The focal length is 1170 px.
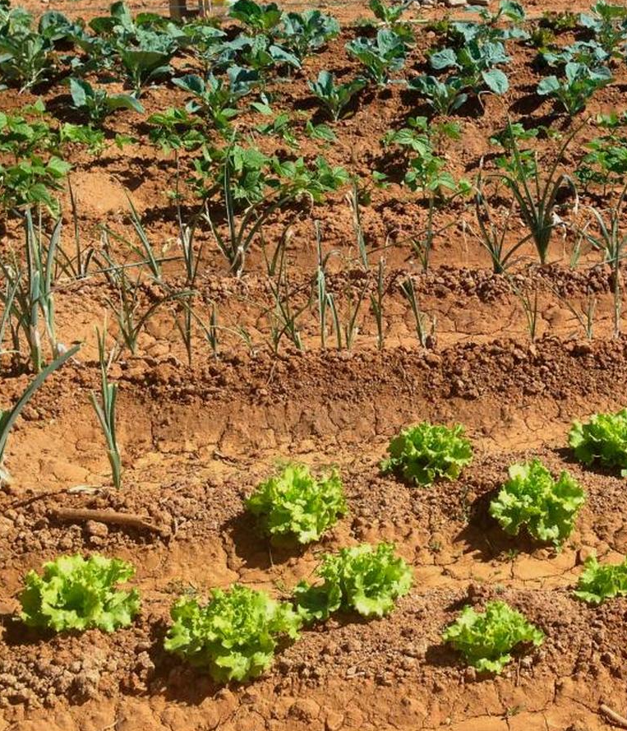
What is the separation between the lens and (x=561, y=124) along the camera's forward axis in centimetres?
757

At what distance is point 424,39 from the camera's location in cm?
839

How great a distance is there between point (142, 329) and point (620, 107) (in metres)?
3.90

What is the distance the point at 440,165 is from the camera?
687 centimetres

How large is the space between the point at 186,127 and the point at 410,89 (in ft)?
5.10

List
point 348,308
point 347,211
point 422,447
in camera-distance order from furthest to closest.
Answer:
1. point 347,211
2. point 348,308
3. point 422,447

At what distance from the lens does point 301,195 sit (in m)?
6.65

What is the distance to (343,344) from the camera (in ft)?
17.7

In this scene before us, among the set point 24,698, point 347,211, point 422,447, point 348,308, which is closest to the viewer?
point 24,698

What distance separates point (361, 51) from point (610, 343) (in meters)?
3.50

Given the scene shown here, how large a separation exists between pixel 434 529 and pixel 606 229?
2.18 meters

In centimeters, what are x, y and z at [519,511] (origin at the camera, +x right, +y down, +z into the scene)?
(72, 51, 409)

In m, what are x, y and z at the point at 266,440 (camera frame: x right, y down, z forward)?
(-0.19, 0.30, 4.76)

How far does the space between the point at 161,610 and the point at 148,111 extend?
14.9ft

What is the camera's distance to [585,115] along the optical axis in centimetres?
770

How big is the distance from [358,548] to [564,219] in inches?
129

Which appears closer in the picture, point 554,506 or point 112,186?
point 554,506

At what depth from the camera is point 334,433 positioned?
4779mm

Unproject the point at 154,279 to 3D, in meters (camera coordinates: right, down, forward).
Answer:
(-0.69, -0.37, 5.05)

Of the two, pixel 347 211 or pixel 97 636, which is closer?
pixel 97 636

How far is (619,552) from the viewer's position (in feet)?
13.6

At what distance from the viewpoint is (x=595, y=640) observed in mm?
3661

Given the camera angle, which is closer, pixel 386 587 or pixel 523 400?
pixel 386 587
